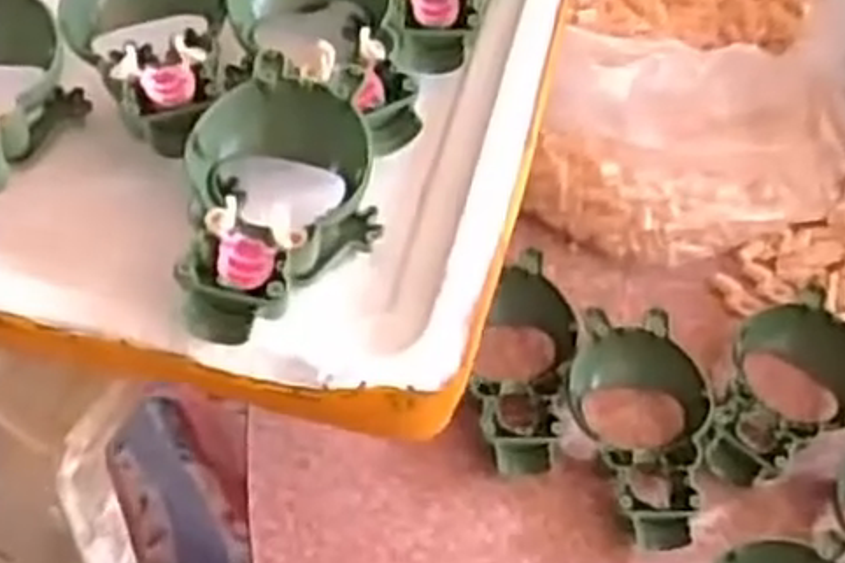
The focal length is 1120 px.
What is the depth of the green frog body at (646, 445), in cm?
47.6
